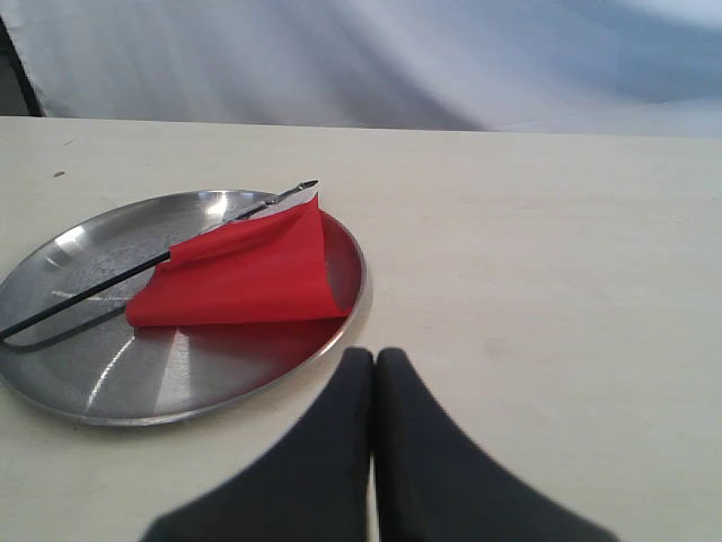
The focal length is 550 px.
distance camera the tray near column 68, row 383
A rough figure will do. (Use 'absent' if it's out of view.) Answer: The camera is 13 inches from the tray near column 68, row 383.
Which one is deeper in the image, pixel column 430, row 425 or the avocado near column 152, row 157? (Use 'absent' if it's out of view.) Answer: absent
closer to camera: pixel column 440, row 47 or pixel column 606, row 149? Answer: Pixel column 606, row 149 is closer.
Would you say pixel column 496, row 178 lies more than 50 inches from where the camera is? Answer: no
